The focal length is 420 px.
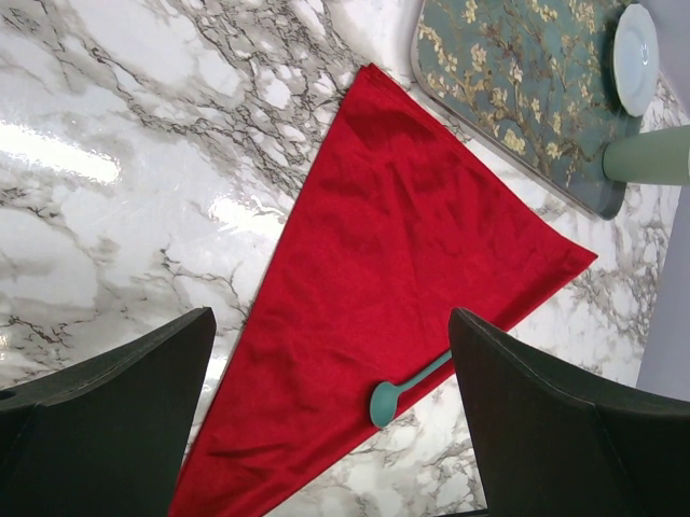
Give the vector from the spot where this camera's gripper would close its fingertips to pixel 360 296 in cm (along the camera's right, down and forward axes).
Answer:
(1.8, 1.1, 23.7)

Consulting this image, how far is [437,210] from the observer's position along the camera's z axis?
0.43 m

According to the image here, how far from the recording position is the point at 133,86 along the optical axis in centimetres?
26.8

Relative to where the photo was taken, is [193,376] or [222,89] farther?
[222,89]

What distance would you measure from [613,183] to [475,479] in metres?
0.47

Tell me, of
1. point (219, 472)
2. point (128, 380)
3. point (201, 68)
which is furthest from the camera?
point (219, 472)

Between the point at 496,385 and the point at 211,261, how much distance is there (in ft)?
0.81

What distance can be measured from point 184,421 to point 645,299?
863mm

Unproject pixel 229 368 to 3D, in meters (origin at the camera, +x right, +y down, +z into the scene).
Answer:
(-0.091, 0.081, 0.324)

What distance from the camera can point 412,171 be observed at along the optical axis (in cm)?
40.5

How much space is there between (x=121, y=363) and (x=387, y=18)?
37.8 centimetres

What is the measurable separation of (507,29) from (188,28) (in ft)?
1.12

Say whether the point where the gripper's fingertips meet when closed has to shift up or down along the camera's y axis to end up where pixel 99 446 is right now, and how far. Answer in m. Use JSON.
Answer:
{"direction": "down", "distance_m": 0.017}

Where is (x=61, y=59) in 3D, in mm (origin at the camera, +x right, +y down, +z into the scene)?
(-168, -120, 246)

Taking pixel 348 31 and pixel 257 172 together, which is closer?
pixel 257 172

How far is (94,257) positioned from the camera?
0.875 ft

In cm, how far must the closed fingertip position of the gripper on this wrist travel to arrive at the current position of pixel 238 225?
19.1

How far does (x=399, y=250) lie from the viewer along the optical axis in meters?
0.41

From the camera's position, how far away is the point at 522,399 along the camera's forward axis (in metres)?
0.09

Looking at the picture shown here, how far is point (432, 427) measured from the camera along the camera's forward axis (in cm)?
46.7

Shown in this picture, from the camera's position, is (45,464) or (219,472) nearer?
(45,464)

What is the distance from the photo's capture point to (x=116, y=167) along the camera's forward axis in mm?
268

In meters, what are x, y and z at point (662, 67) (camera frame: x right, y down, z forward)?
(0.526, -0.329, 0.698)

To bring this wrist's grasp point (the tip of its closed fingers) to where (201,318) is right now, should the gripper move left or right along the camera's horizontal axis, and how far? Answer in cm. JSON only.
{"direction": "left", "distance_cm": 4.1}

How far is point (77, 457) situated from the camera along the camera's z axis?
0.07m

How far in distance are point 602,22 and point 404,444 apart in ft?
1.97

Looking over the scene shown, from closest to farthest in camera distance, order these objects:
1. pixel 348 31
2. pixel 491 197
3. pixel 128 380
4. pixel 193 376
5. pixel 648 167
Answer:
pixel 128 380, pixel 193 376, pixel 348 31, pixel 491 197, pixel 648 167
